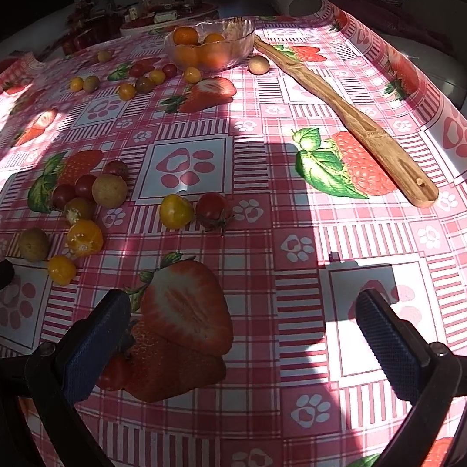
If a gradient fades the image to black at its top edge, which of the orange fruit at pixel x=184, y=35 or the small red tomato at pixel x=213, y=211 would be dimmed more? the orange fruit
If a point cloud filter discards everything nearer than a cutoff distance, which of the orange fruit at pixel x=184, y=35 or the small red tomato at pixel x=213, y=211 could survive while the other is cut? the orange fruit
Rebuilding this photo as paper cutout layers, should the orange fruit at pixel x=184, y=35 be placed in front of the small red tomato at pixel x=213, y=211? no
